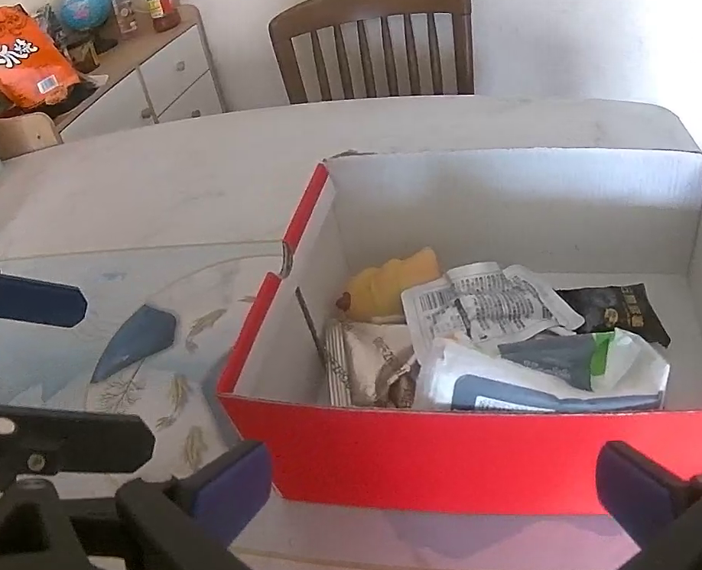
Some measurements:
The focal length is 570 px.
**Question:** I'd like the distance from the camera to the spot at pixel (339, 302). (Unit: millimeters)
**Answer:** approx. 398mm

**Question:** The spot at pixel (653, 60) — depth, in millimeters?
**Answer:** approx. 1119mm

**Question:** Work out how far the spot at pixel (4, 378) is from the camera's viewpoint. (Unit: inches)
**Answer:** approx. 18.6in

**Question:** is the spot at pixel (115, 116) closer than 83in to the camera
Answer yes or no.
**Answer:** yes

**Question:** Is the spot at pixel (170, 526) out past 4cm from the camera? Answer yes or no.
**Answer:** yes

